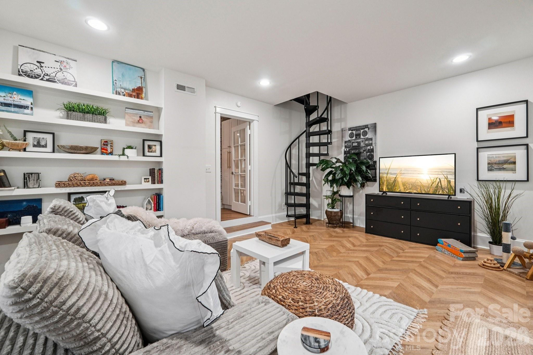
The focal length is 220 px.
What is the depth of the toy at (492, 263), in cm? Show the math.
Edge pixels: (478, 264), (503, 269)
Real span: about 30.7 cm
Span in pixels = sqrt((503 - 478)^2 + (269 - 264)^2) = 25 px
Distance = focal length * real span / span in pixels = 220 * 30.7 / 25 = 270.2 cm
